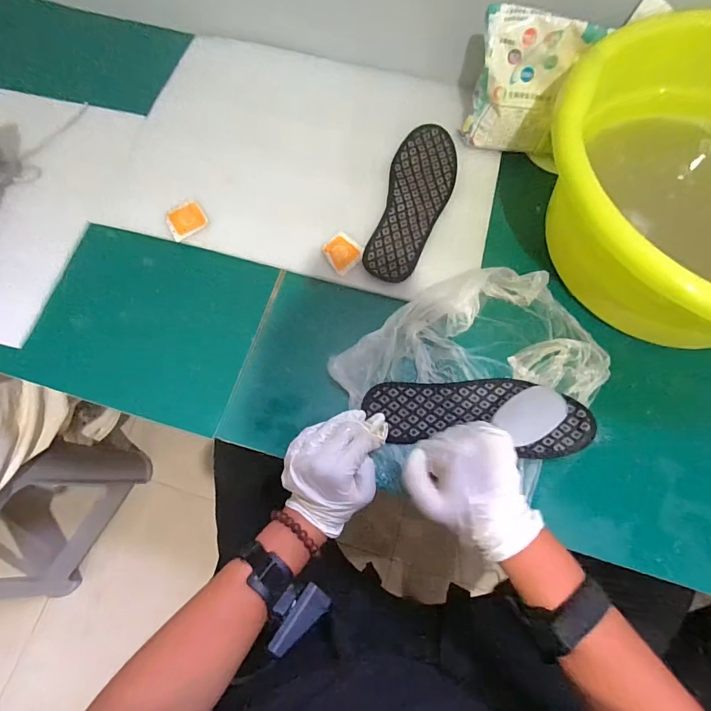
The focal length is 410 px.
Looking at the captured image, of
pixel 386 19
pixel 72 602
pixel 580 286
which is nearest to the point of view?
pixel 580 286

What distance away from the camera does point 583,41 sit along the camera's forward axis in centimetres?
47.2

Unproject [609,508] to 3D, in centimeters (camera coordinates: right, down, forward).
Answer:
(27.3, 16.4, 44.4)

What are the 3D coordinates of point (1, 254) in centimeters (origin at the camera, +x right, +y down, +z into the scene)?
(-45.2, -12.9, 52.8)

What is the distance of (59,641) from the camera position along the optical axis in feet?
3.357

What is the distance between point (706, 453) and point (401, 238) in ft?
1.413

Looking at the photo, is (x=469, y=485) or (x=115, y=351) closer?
(x=469, y=485)

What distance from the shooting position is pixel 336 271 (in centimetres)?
52.3

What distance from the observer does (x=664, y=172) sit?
1.637 feet

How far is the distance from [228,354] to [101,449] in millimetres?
743

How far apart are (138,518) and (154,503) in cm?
5.4

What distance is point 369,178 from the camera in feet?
1.847

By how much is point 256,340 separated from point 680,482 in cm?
50.6

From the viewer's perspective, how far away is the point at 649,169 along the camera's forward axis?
1.642 feet

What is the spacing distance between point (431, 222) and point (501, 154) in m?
0.152

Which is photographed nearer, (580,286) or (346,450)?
(346,450)

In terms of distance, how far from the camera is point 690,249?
47.3cm

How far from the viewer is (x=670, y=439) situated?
471 millimetres

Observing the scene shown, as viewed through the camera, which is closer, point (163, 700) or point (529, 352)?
point (163, 700)

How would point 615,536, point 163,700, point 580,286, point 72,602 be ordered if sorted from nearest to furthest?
1. point 163,700
2. point 615,536
3. point 580,286
4. point 72,602

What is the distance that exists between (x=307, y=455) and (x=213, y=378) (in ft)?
0.510

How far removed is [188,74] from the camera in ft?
2.086

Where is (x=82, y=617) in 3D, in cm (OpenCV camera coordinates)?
(-69.6, 66.8, 105.5)
